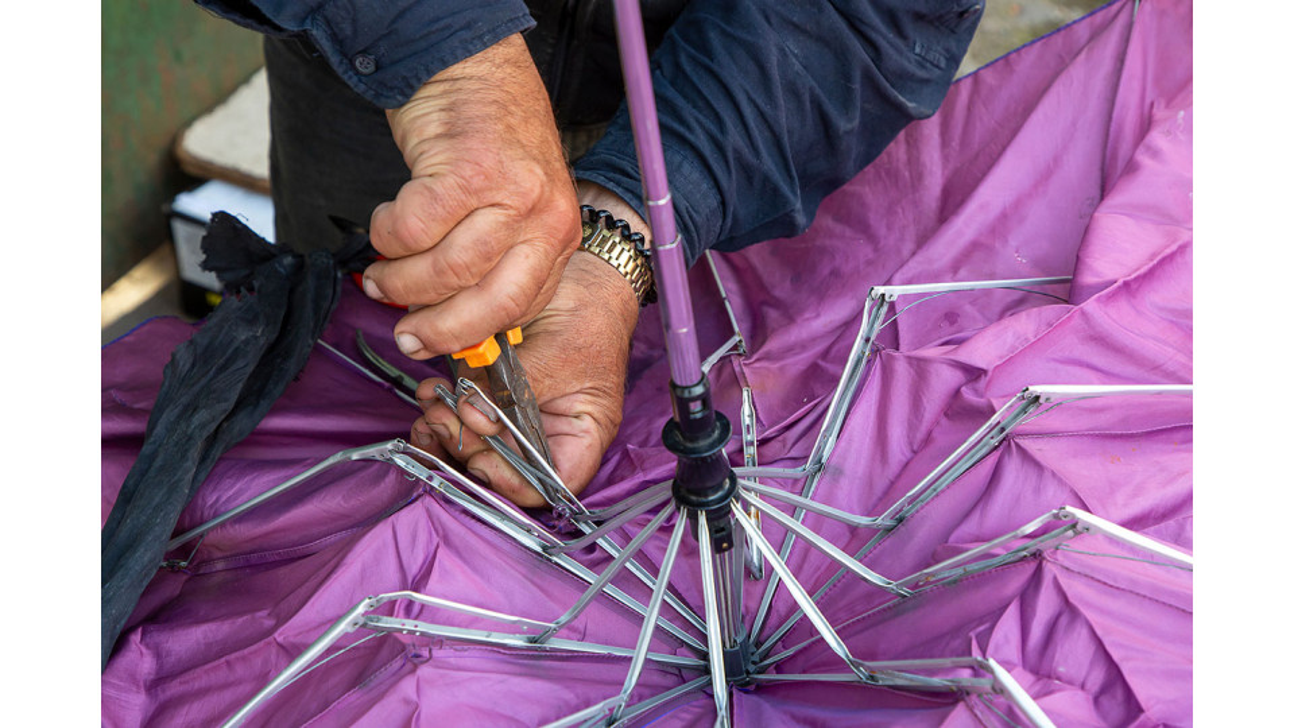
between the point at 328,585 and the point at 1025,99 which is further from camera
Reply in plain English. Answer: Looks like the point at 1025,99.
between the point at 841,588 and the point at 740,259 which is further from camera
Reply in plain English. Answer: Looks like the point at 740,259.
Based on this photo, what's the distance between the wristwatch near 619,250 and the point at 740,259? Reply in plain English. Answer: Around 4.8 in.
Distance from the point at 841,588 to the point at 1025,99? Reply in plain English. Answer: It's about 14.4 in.
